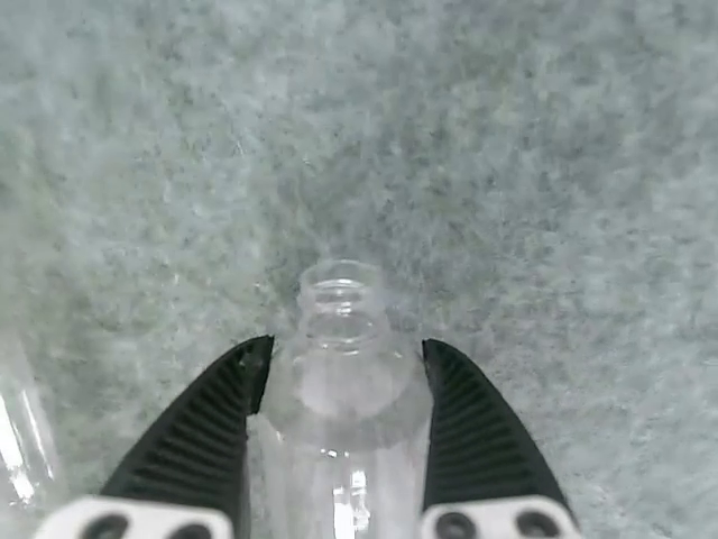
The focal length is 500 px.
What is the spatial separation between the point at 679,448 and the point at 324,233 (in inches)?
5.11

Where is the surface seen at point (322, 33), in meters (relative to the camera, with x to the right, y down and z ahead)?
(-0.011, -0.059, 0.126)

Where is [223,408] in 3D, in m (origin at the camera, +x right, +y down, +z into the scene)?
(-0.030, 0.028, 0.104)

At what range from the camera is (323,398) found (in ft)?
0.451

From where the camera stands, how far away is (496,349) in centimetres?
14.9

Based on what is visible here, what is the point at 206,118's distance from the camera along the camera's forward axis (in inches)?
5.13

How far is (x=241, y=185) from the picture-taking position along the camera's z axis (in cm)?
13.5

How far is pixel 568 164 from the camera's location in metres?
0.135

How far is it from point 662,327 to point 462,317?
5.8cm

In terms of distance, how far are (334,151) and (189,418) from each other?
7.4 cm

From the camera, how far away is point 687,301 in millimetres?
146

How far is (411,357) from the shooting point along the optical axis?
0.137 metres

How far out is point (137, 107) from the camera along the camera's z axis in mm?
130

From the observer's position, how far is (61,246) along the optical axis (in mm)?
138

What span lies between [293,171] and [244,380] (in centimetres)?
5.5

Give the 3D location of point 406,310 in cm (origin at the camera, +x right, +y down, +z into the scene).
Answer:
(1.1, 1.1, 14.4)

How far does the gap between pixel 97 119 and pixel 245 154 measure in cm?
3.8
